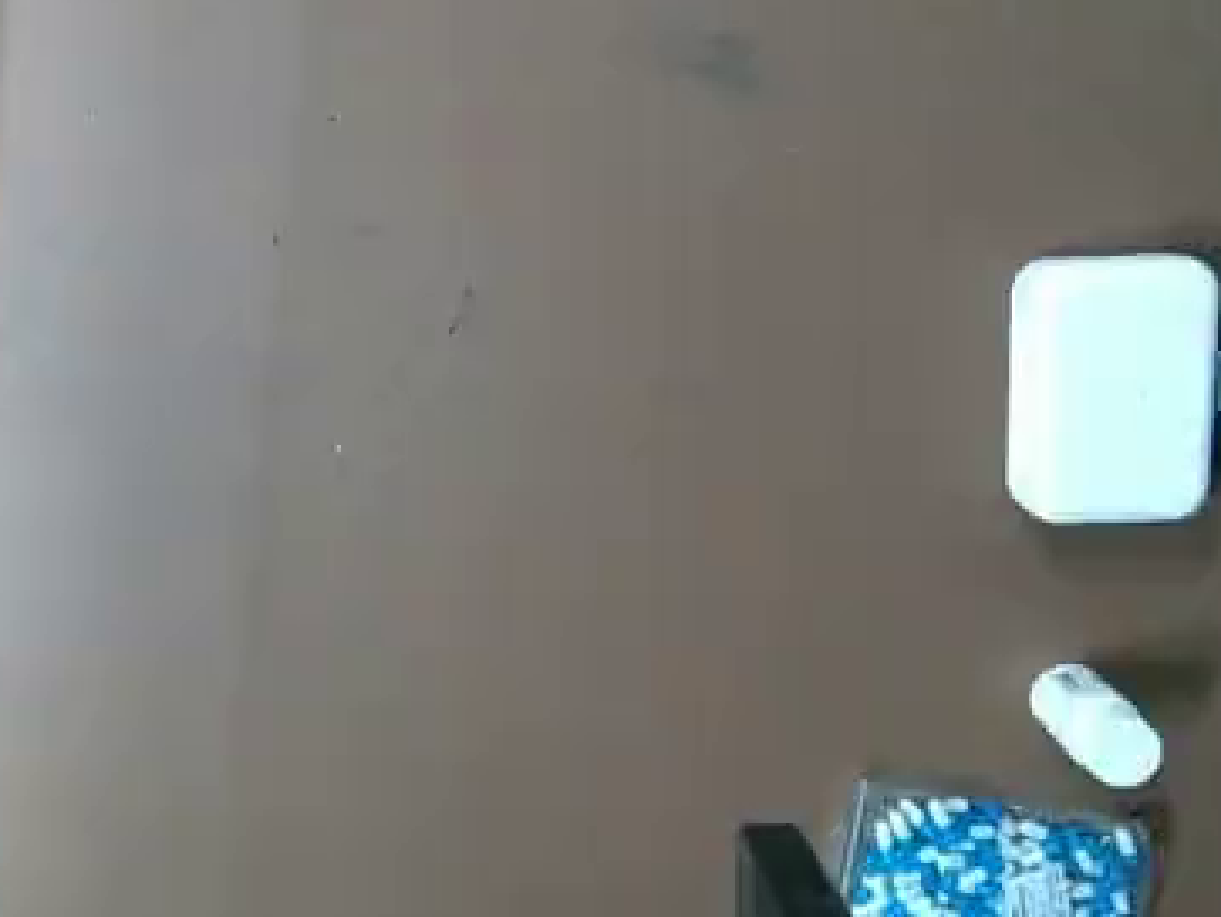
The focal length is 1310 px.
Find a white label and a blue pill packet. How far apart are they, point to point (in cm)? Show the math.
White label: at (1037, 898), depth ≈ 58.3 cm
Blue pill packet: at (956, 881), depth ≈ 58.4 cm
Gap in the image plane ≈ 3.7 cm
Depth gap = 58.4 − 58.3 = 0.1 cm
Total distance = √(gap in the image plane² + depth gap²) = √(3.7² + 0.1²) = 3.7 cm
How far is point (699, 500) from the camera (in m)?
0.570
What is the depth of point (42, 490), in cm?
58.2
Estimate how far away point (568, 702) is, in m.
0.589
